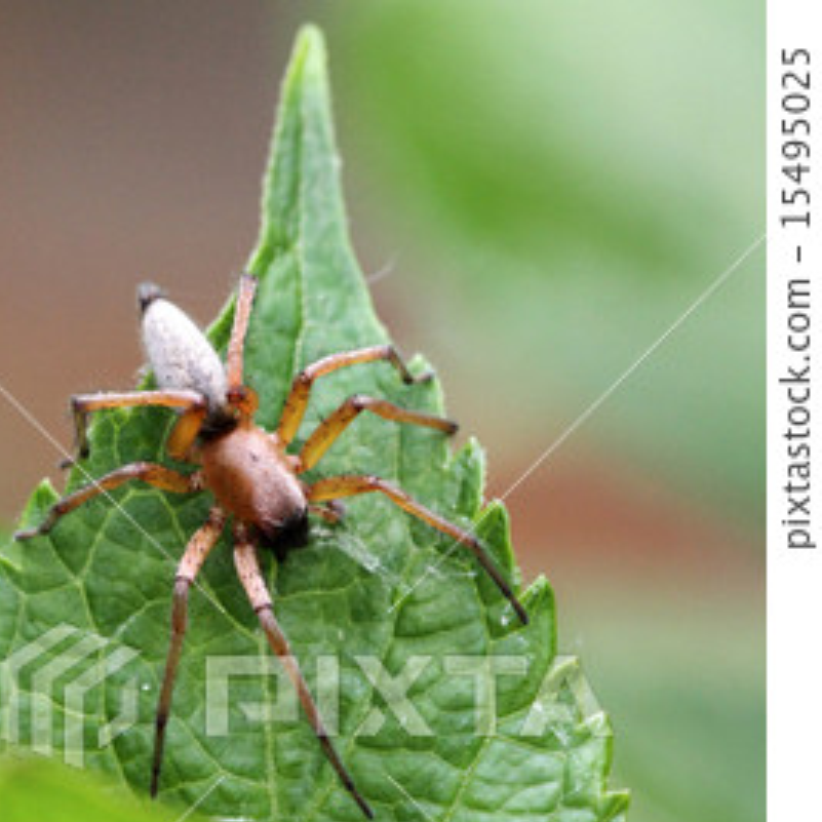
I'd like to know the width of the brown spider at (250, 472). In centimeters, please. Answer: approx. 1.9 centimeters
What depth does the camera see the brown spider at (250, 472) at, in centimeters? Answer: approx. 10.7 centimeters
